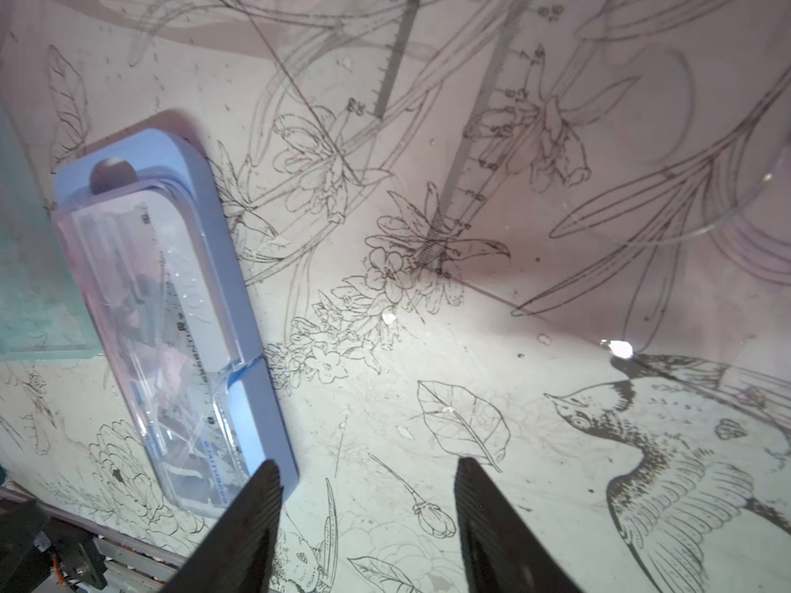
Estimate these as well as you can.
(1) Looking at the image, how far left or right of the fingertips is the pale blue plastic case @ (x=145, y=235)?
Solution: Approximately 0.106 meters left.
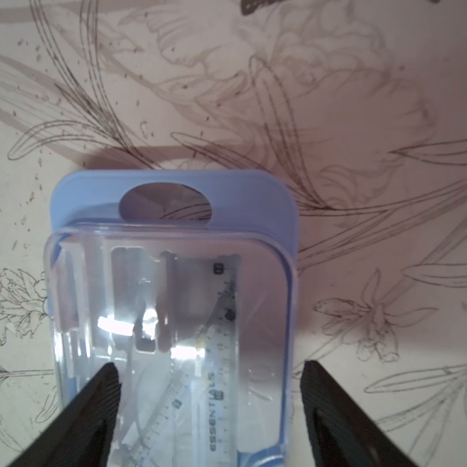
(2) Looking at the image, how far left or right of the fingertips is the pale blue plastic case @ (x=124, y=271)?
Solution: Approximately 0.034 meters left.
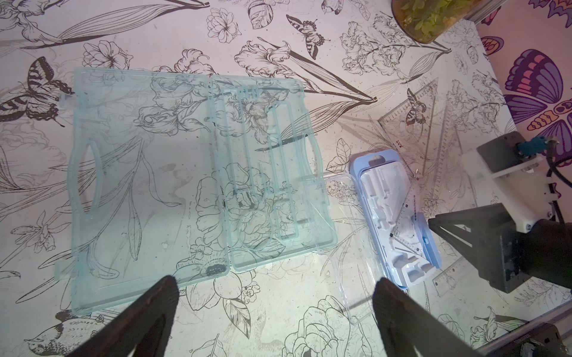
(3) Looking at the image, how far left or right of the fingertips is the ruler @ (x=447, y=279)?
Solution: Approximately 0.287 meters right.
